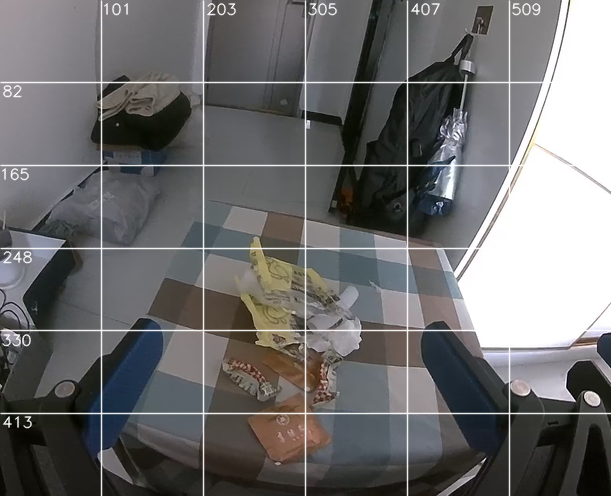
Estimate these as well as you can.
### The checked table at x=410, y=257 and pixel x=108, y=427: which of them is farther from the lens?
The checked table at x=410, y=257.

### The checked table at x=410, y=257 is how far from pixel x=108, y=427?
497 mm.

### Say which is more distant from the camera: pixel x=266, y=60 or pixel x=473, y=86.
Pixel x=266, y=60.

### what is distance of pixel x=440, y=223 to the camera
629 mm.

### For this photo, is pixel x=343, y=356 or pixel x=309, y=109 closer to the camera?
Pixel x=343, y=356.

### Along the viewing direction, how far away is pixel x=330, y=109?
2401 mm.

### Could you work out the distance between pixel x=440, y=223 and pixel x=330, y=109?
2094 mm.

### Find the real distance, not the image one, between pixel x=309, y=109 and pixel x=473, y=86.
2107 mm.

